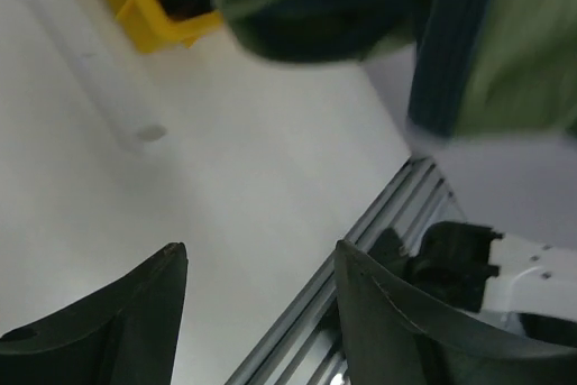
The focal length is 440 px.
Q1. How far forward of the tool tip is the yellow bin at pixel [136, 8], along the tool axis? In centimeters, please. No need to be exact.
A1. About 29 cm

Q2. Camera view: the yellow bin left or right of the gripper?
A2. Left

